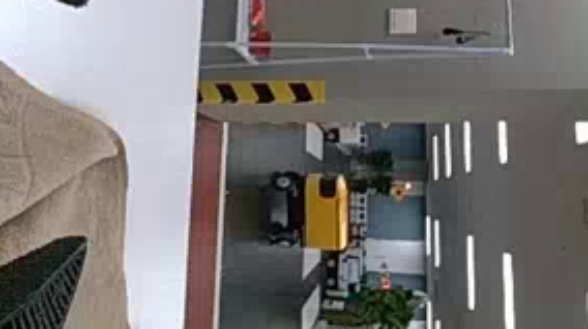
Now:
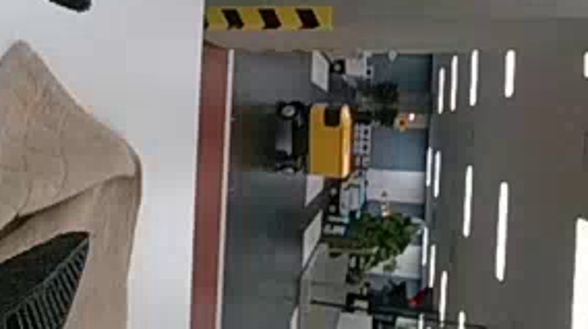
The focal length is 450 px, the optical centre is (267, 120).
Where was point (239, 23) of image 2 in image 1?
[233, 97]
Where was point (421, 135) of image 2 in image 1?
[418, 203]
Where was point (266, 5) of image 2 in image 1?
[259, 79]
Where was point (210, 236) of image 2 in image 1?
[202, 318]
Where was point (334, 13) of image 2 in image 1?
[326, 87]
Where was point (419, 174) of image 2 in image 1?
[418, 244]
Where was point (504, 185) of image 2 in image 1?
[507, 255]
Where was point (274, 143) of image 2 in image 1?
[269, 216]
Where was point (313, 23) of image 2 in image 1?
[306, 97]
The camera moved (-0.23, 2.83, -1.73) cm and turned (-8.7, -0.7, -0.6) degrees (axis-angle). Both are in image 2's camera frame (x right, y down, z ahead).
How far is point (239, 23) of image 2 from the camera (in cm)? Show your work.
In image 1: (233, 97)
Lens distortion: small
Corrected for the turn = (233, 97) rotated by (8.7, 0.7, 0.6) degrees = (239, 27)
Disparity in y = 27 - 23 = 4 px, too small to triangulate
Depth by eye ~ 226.2 cm
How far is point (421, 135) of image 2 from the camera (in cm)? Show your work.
In image 1: (418, 203)
Lens distortion: small
Corrected for the turn = (418, 203) rotated by (8.7, 0.7, 0.6) degrees = (421, 136)
Disparity in y = 136 - 135 = 1 px, too small to triangulate
Depth by eye ~ 1285.2 cm
